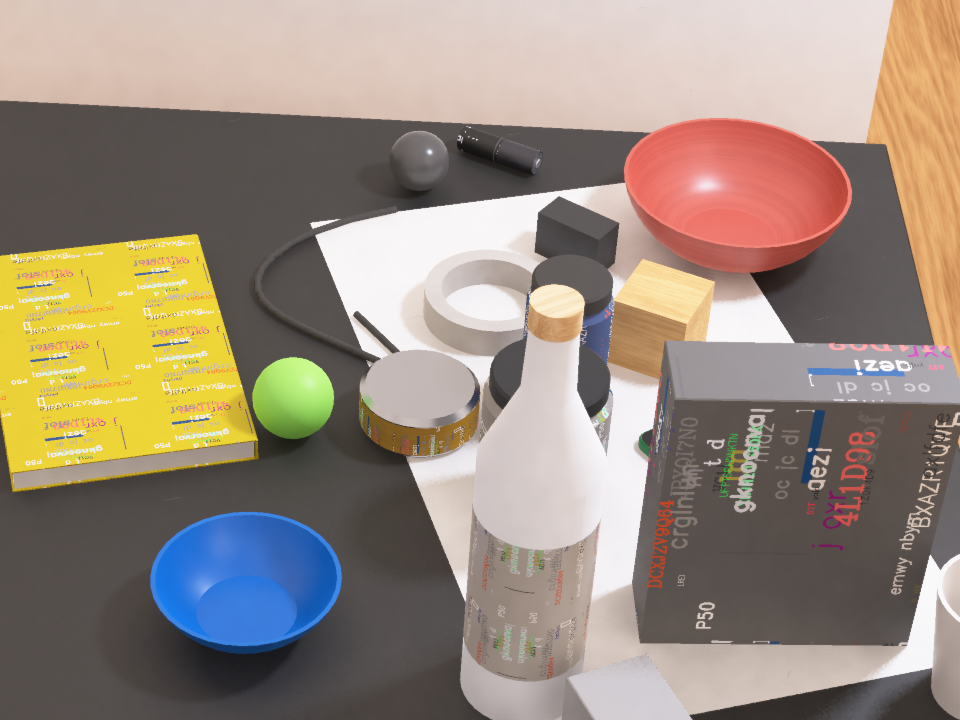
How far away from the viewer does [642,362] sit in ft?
5.46

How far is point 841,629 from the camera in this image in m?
1.46

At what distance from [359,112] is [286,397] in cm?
56.1

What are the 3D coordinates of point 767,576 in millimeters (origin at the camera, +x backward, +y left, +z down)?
(-1423, -180, 136)

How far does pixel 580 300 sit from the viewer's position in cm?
123.9

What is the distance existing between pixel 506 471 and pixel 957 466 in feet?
1.51

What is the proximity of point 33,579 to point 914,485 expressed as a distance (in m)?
0.57

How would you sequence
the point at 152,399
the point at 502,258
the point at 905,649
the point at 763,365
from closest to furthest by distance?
the point at 763,365, the point at 905,649, the point at 152,399, the point at 502,258

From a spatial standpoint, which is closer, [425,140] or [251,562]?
[251,562]

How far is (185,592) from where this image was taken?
1456 mm

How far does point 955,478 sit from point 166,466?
0.55 metres

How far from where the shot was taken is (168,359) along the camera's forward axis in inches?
64.04

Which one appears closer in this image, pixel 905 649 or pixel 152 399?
pixel 905 649

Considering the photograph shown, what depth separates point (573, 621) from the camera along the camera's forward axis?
53.29 inches

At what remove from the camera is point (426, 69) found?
6.656 ft

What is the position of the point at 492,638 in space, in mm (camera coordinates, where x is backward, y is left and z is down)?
(-1358, -7, 167)

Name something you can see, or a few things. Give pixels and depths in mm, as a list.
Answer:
- can (419, 403): 1577 mm
- ball (293, 398): 1556 mm

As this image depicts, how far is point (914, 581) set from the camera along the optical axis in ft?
4.69
